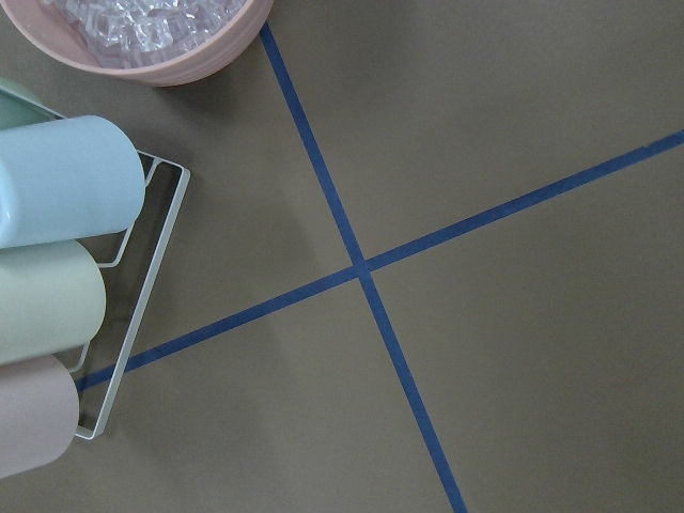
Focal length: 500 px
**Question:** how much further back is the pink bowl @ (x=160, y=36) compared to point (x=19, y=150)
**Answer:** 112 mm.

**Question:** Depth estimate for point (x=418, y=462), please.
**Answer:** 376 mm.

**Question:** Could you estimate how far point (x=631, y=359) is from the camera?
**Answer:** 366 mm.

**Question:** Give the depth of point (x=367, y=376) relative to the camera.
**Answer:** 381 mm.

